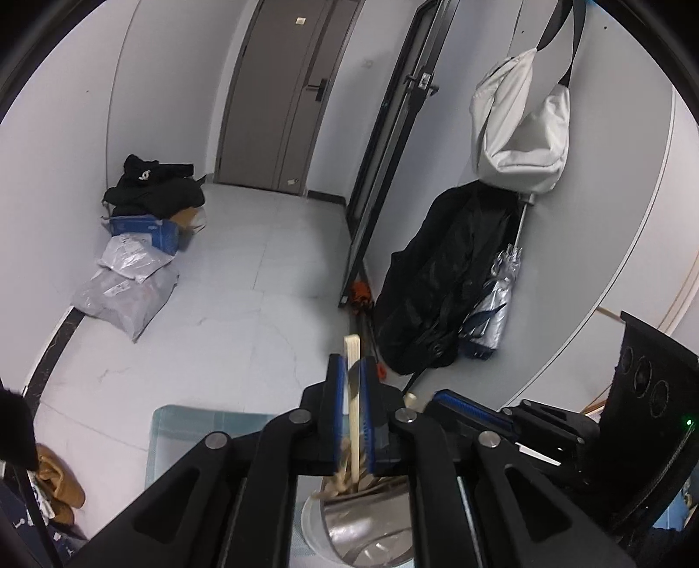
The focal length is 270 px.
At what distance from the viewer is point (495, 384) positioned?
46.9 cm

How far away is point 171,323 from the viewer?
86.5cm

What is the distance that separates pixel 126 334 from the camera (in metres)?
0.744

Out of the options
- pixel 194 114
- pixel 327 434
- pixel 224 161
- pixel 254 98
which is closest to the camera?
pixel 327 434

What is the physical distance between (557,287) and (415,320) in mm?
288

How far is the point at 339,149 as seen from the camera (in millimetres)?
2107

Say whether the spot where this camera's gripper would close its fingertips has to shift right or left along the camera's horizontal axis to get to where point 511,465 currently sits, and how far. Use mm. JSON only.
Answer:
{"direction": "right", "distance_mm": 43}

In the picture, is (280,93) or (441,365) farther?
(280,93)

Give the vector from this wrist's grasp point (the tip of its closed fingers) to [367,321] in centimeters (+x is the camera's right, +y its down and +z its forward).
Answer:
(8.0, 6.3, 101.4)

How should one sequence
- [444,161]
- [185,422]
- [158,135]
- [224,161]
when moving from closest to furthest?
[185,422]
[444,161]
[158,135]
[224,161]

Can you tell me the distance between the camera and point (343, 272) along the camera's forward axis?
149.3 centimetres

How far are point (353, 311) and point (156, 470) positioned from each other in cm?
104.4

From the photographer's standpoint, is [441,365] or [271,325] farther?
[271,325]

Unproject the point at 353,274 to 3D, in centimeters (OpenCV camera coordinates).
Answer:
(2.1, -10.0, 113.6)

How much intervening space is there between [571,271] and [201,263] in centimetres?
141.0

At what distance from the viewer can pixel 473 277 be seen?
0.456 meters

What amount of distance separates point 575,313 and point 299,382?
0.804 meters

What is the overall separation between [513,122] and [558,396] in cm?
51.2

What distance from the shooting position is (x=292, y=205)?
2109mm

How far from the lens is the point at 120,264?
0.782 meters

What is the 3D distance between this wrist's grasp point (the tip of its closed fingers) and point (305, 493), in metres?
0.237

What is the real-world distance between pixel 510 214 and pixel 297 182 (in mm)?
2196

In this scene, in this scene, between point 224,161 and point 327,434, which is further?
point 224,161

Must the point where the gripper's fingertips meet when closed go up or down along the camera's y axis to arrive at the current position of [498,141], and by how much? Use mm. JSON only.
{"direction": "up", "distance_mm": 288}

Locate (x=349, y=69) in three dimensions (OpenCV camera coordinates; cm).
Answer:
(0.4, -189.2, 162.9)

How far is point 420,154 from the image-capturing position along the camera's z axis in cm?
90.7

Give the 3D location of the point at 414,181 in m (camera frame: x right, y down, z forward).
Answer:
(0.254, -0.448, 0.951)
